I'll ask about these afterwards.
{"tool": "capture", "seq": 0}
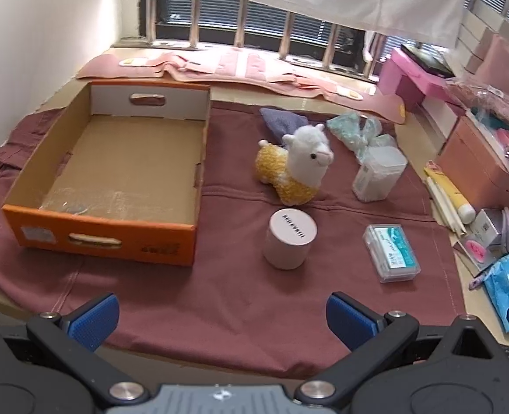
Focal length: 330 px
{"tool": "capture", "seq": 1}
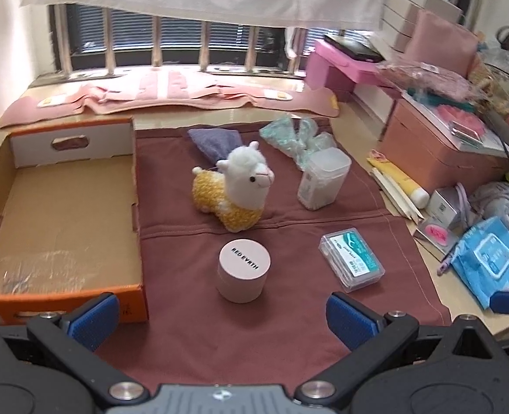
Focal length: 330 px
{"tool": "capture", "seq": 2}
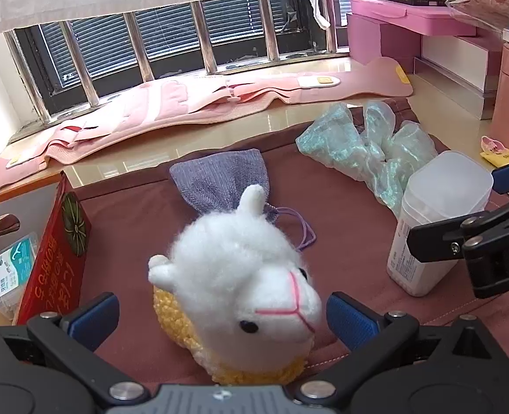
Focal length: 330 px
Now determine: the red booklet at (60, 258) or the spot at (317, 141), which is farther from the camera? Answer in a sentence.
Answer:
The spot at (317, 141) is further away.
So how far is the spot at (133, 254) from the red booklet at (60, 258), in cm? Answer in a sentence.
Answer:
The distance is about 6.6 centimetres.
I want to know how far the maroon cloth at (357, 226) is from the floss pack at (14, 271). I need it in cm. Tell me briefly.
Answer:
Best guess: 30.0 centimetres.
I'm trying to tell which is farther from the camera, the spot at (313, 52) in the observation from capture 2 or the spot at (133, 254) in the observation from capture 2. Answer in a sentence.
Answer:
I think the spot at (313, 52) in the observation from capture 2.
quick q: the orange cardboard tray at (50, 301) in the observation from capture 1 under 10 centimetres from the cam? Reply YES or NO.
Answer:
NO.
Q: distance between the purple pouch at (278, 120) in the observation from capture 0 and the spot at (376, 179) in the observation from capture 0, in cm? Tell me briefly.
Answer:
Just about 19.9 centimetres.
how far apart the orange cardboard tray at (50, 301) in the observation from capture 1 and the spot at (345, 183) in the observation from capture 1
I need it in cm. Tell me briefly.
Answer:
Somewhere around 46.9 centimetres.
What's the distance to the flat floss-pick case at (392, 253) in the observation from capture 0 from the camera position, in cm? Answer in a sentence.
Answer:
The depth is 39.5 centimetres.
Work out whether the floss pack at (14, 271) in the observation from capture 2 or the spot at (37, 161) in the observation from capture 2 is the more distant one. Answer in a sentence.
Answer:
The spot at (37, 161) in the observation from capture 2 is further.
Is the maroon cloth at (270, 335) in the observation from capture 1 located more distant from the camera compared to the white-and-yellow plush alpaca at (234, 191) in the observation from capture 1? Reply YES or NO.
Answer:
NO.
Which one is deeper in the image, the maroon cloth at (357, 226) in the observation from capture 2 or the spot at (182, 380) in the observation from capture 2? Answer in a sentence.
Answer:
My answer is the maroon cloth at (357, 226) in the observation from capture 2.
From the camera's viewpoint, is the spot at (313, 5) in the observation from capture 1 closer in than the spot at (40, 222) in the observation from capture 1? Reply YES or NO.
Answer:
NO.
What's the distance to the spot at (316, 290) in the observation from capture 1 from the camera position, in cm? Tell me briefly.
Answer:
Depth: 38.1 centimetres.
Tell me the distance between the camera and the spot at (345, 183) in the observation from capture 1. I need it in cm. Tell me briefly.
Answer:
Depth: 54.7 centimetres.
